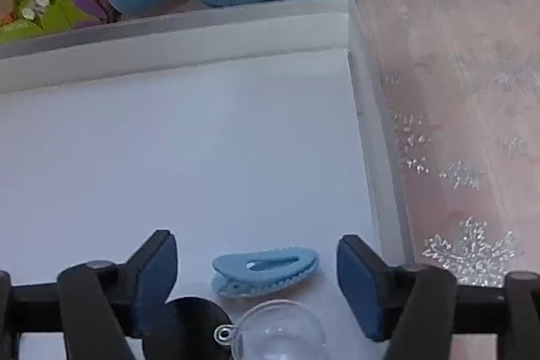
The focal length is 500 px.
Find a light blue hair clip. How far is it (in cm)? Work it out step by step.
Location: (265, 271)
Endpoints: (211, 278), (317, 267)
Size in pixels = √((317 - 211)² + (278 - 267)²) = 107 px
True size ≈ 4.0 cm
Depth = focal length × true size / size in pixels = 500 × 4.0 / 107 = 18.7 cm
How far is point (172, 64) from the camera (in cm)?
28.1
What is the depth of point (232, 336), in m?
0.159
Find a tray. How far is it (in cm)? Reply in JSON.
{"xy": [134, 165], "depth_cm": 23.5}
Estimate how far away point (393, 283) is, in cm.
9.4
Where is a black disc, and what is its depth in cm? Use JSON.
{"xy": [187, 332], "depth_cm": 16.1}
